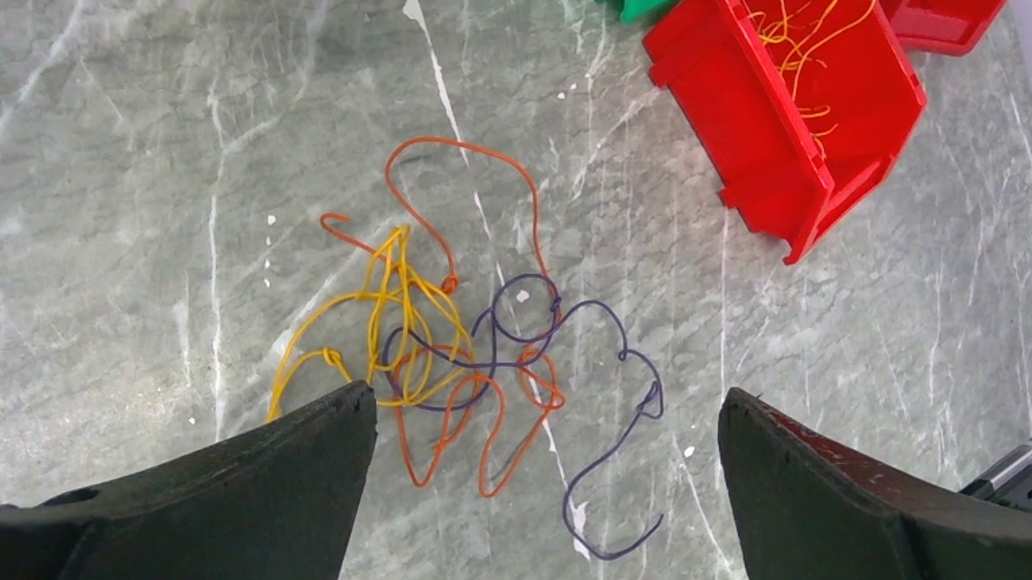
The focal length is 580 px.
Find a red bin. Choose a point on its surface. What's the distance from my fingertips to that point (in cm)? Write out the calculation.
Where the fingertips would meet: pixel (546, 396), depth ≈ 14.9 cm
Red bin: pixel (796, 176), depth ≈ 33.2 cm
Forward = object depth - fingertip depth = 33.2 - 14.9 = 18.3 cm
Right of the fingertips ≈ 13.6 cm
Down from the fingertips ≈ -10.4 cm
Distance = sqrt(forward^2 + right^2 + down^2) = sqrt(18.3^2 + 13.6^2 + (-10.4)^2) = 25.1 cm
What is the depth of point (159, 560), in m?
0.071
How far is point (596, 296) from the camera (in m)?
0.340
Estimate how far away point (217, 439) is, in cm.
25.3
